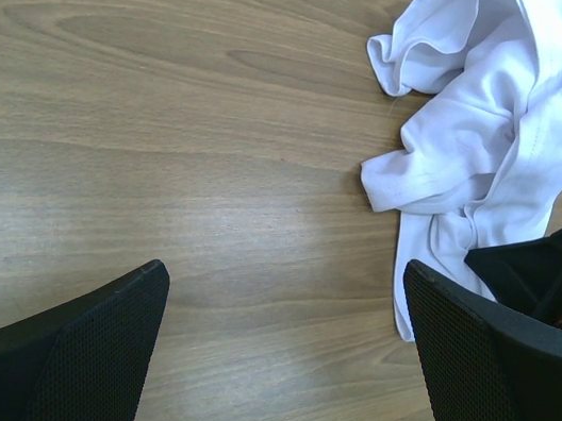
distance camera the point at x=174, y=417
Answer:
Approximately 23 centimeters
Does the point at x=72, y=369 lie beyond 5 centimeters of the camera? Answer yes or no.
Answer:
Yes
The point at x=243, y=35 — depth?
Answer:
Approximately 28 centimeters
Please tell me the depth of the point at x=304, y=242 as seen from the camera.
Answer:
Approximately 28 centimeters
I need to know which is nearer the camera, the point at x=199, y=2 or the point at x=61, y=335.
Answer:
The point at x=61, y=335
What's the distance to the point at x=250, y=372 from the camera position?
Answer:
Approximately 25 centimeters
